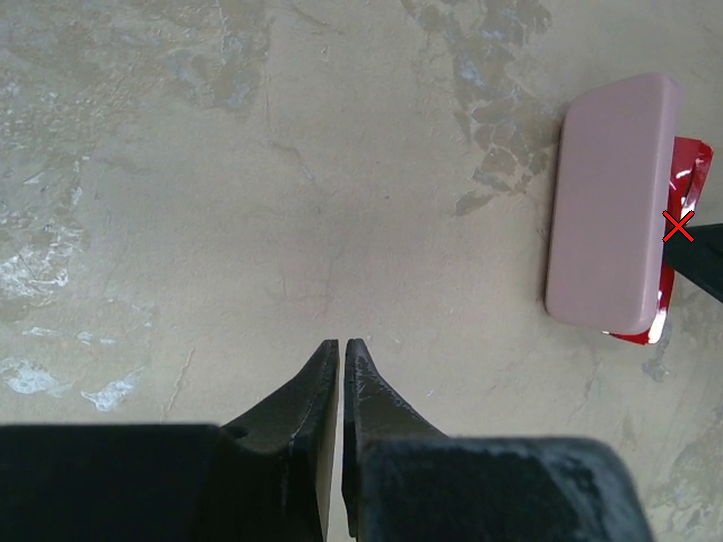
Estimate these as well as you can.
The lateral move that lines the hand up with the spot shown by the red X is 8.5 in right.
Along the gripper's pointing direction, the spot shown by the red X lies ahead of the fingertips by 5.3 in.
